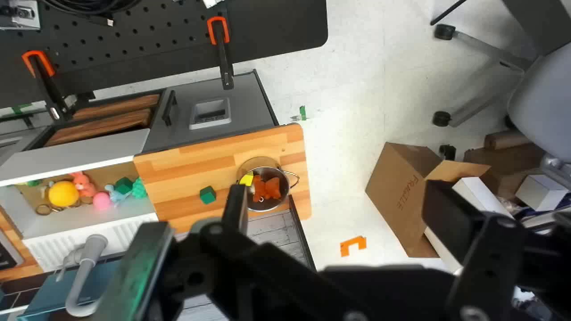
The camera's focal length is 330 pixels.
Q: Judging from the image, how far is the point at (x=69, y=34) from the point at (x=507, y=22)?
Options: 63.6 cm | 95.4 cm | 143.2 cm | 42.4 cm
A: 143.2 cm
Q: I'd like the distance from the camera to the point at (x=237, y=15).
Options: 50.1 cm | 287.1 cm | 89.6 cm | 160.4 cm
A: 50.1 cm
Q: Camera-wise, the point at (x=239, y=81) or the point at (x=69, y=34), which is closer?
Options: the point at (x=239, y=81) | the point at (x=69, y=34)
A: the point at (x=69, y=34)
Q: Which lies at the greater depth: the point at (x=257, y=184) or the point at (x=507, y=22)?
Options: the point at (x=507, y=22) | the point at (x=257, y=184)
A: the point at (x=507, y=22)
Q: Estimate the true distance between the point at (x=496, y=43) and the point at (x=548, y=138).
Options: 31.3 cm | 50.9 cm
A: 50.9 cm
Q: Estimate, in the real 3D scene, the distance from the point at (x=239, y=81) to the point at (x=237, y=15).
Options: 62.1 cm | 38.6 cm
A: 62.1 cm
